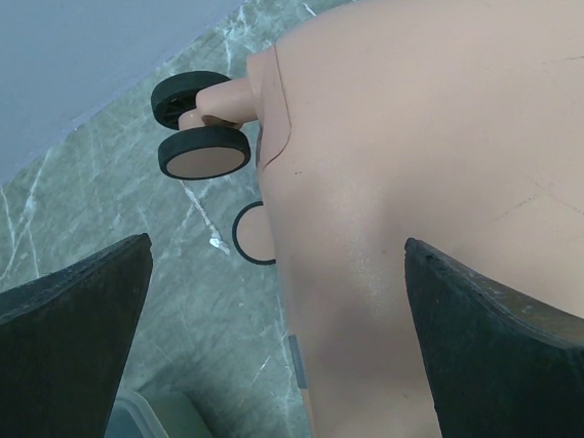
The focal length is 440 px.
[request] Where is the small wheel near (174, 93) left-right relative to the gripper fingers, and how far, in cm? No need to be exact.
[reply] 6 centimetres left
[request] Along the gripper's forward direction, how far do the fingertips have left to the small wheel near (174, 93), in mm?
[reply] 121 millimetres
